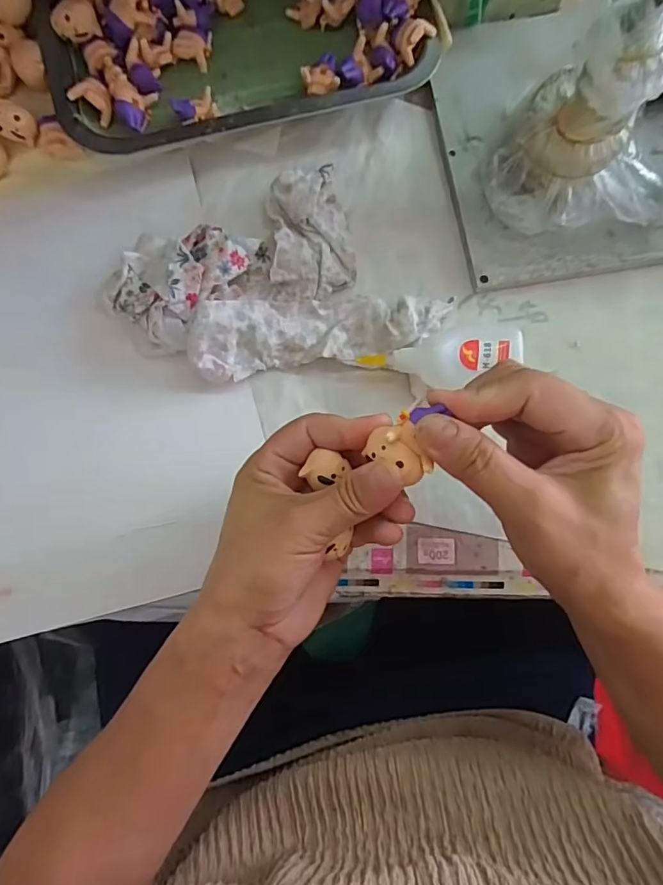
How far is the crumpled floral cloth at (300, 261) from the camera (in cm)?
33.0
